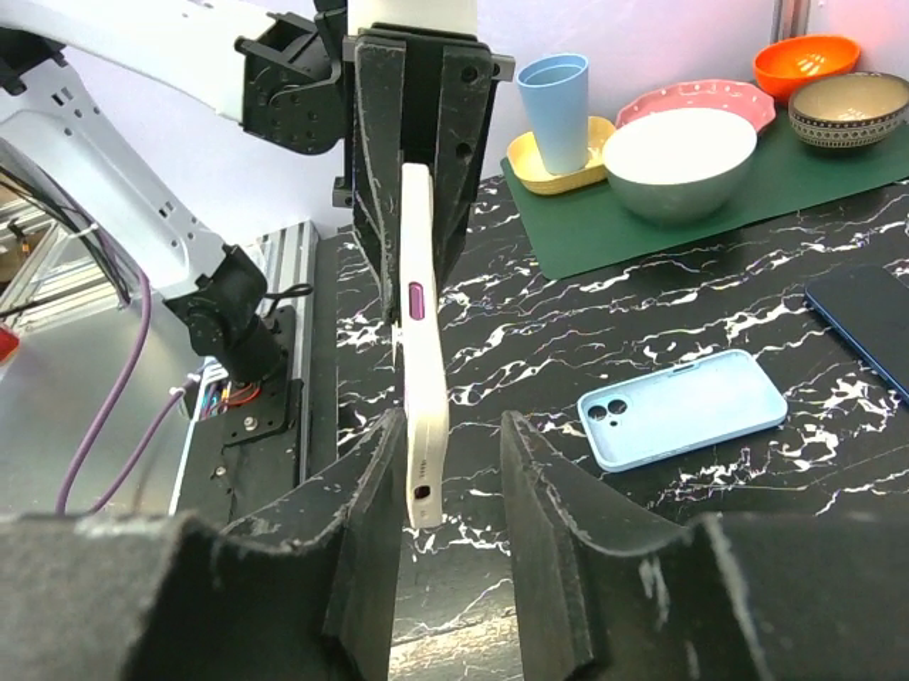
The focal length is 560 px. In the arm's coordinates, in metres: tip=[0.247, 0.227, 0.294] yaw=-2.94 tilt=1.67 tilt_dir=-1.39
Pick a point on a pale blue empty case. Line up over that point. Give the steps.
Pale blue empty case: pixel (683, 409)
Where the gripper would land: below the image
Offset right in the image ≈ 0.125 m
Offset up in the image ≈ 0.196 m
Image right, in the arm's axes = (cos(yaw), sin(yaw)) = (cos(-2.94), sin(-2.94)) = (-0.980, -0.200)
Image up, in the arm's axes = (-sin(yaw), cos(yaw)) = (0.200, -0.980)
Move = offset right × image right + offset up × image up = 0.125 × (-0.980, -0.200) + 0.196 × (0.200, -0.980) = (-0.083, -0.217) m
Target = tip + move = (0.247, 0.227) + (-0.083, -0.217) = (0.164, 0.010) m
Distance to move = √((-0.083)² + (-0.217)²) = 0.232 m
Already lined up (within 0.02 m)? 0.232 ≥ 0.02, so no
